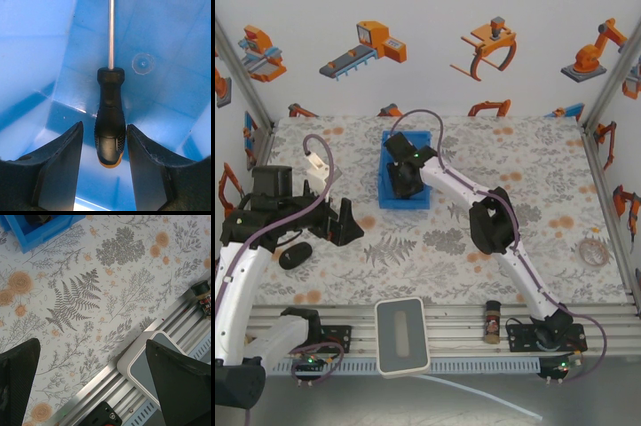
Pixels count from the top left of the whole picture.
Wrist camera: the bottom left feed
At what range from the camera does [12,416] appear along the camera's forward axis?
0.091 m

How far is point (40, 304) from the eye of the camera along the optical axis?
343mm

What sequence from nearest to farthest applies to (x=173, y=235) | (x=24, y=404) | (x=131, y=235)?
(x=24, y=404) → (x=131, y=235) → (x=173, y=235)

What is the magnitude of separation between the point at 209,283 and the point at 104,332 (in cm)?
34.6

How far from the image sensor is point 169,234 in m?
0.465

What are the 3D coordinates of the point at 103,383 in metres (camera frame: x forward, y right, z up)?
(0.390, -0.005, -0.143)

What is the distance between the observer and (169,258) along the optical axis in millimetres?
463

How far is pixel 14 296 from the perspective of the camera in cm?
32.5

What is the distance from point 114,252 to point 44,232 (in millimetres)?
169

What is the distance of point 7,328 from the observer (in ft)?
1.046

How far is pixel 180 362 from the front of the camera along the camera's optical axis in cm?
9.9

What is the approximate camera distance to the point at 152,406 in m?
0.436

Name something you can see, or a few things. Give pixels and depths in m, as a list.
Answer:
- table [83, 303]: 0.376 m

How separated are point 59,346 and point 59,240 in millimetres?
226

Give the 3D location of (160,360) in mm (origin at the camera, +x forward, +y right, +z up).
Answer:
(124, 38, -28)

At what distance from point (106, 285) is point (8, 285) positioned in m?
0.209

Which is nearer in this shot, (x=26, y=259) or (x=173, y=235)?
(x=26, y=259)

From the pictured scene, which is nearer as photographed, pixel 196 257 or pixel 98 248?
pixel 98 248
